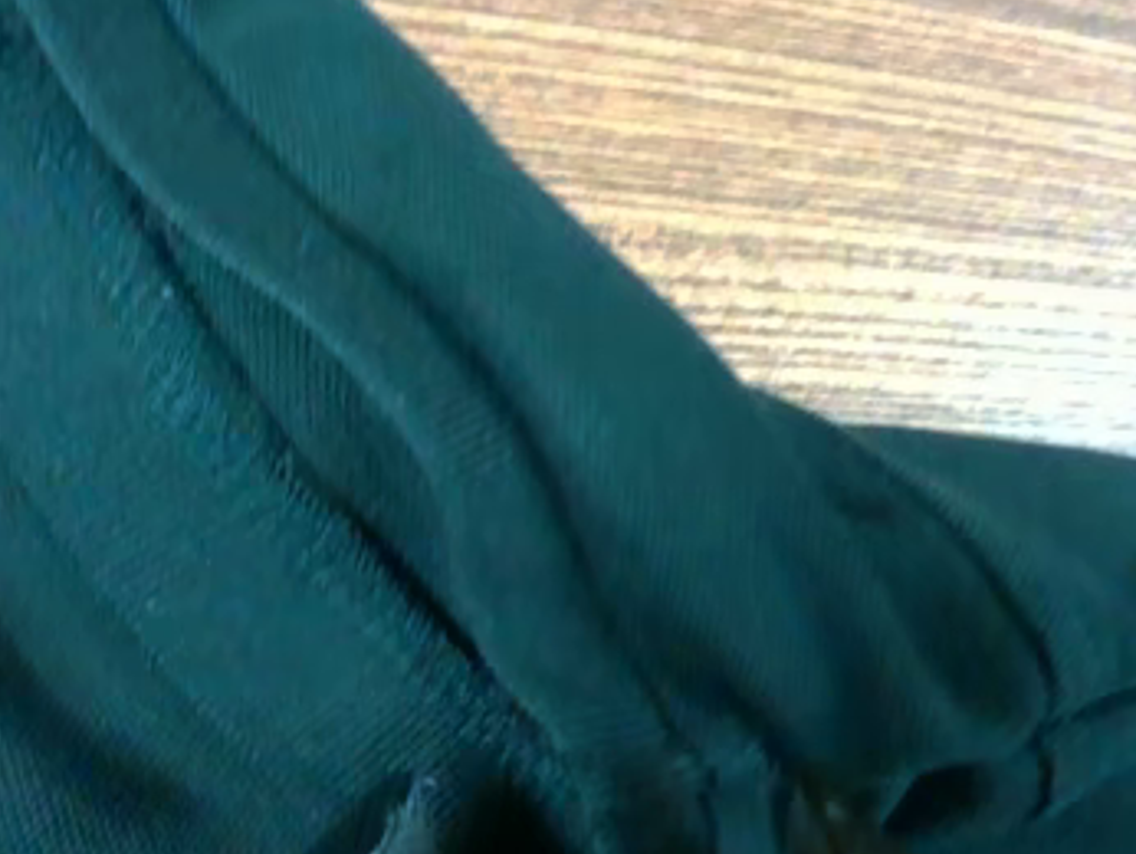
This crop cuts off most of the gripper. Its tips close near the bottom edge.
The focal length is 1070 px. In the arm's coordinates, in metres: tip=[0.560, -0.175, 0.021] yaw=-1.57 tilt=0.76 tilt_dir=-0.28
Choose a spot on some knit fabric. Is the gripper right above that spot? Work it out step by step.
Knit fabric: pixel (175, 484)
Going straight down, the gripper lands at: (568, 813)
Gap right in the image ≈ -0.042 m
Gap up in the image ≈ 0.032 m
Image right, in the arm's axes = (cos(yaw), sin(yaw)) = (cos(-1.57), sin(-1.57)) = (0.001, -1.000)
Image up, in the arm's axes = (-sin(yaw), cos(yaw)) = (1.000, 0.001)
Move = gap right × image right + gap up × image up = -0.042 × (0.001, -1.000) + 0.032 × (1.000, 0.001) = (0.032, 0.042) m
Goal = tip + move = (0.560, -0.175) + (0.032, 0.042) = (0.592, -0.133) m
Length of the move = √(0.032² + 0.042²) = 0.053 m
Lined up (within 0.02 m)? 0.053 ≥ 0.02, so no
